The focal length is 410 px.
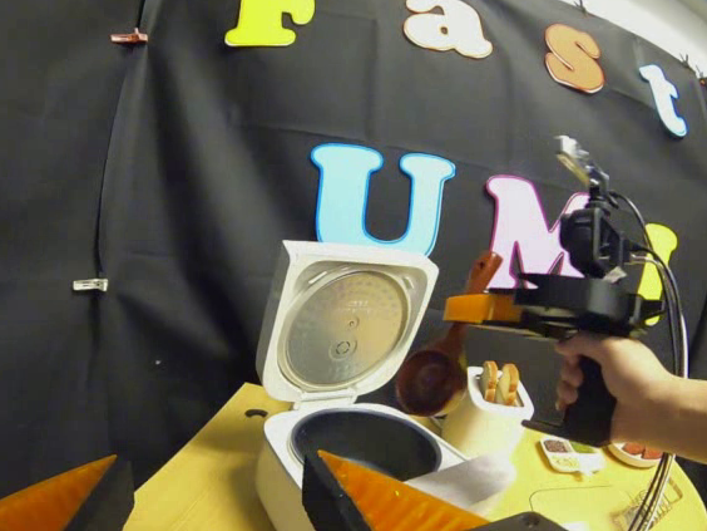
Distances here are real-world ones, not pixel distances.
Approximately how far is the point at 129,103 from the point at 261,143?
363 mm

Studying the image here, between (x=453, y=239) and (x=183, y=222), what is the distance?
634 mm

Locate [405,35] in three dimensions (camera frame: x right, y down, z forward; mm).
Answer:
(195, -661, 894)

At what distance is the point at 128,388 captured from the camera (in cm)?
86.0

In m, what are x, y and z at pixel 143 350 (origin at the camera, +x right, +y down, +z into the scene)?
(-0.518, 0.250, 0.887)

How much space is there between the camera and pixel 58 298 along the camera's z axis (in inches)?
26.92

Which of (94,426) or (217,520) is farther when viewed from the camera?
(94,426)

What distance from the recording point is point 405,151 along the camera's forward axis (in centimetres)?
90.6

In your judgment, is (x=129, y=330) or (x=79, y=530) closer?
(x=79, y=530)

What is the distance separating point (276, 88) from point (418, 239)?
0.523 metres

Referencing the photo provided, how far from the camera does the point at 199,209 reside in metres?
0.872

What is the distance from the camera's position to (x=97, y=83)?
714 millimetres

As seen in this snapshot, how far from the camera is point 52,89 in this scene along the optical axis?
0.580 metres

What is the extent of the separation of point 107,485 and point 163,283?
0.874 metres

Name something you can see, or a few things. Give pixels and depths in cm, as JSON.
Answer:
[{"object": "chopstick holder", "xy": [485, 414], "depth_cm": 61.9}]

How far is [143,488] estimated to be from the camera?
0.435m

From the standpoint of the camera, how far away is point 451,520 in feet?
0.306

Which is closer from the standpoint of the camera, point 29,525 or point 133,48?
point 29,525
